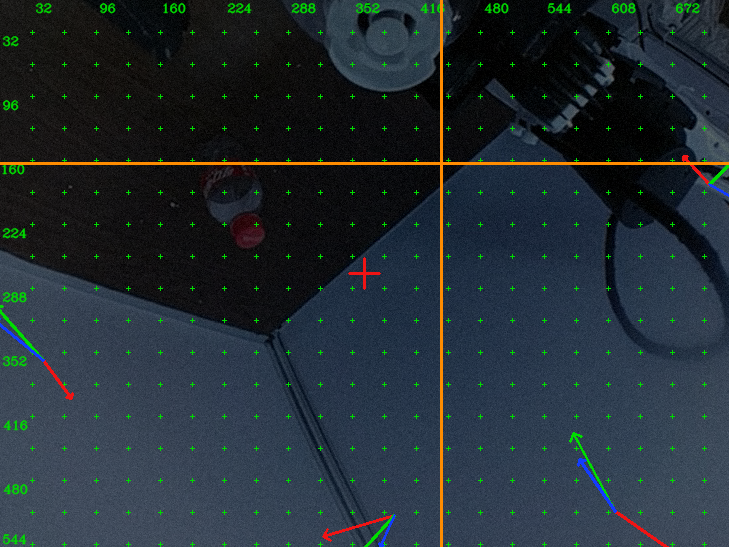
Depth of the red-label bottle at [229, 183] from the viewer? Around 435 millimeters.
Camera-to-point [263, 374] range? Around 835 millimeters.
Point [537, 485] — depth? Around 587 millimeters.
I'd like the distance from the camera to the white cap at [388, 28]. Around 89 millimeters.
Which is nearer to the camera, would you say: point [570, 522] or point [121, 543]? Point [121, 543].
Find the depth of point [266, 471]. Around 650 millimeters.
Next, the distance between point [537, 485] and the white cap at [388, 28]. Around 674 millimeters.
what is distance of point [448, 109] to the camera Around 205 millimeters.
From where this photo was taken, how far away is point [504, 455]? Around 629 millimeters.
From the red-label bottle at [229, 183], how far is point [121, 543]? Around 413 millimeters.
